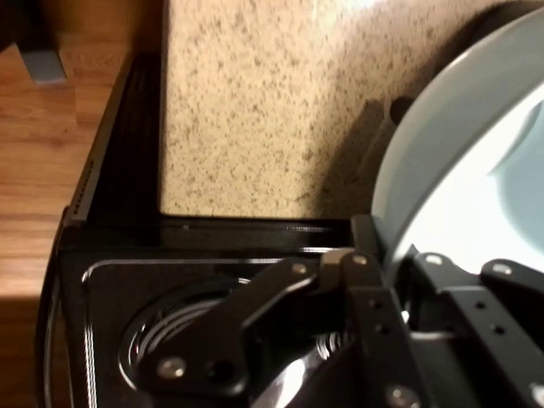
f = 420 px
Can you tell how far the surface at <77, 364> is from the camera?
0.530 m
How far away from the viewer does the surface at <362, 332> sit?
0.087 m
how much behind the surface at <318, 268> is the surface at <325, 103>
0.353 m
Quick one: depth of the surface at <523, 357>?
0.075 m
